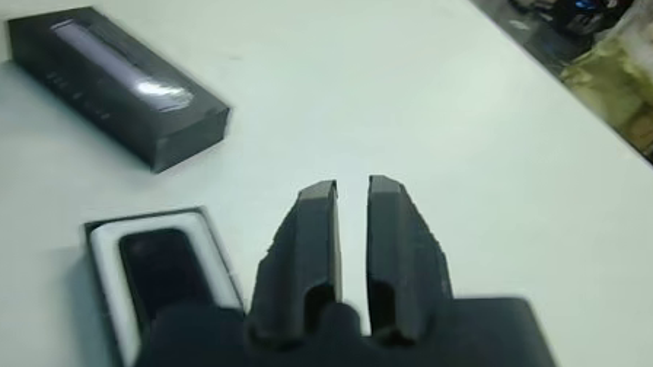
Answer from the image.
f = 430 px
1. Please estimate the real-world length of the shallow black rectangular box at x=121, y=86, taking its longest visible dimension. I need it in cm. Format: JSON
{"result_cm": 11.5}
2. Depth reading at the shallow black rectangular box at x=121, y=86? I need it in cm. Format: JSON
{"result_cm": 22.2}
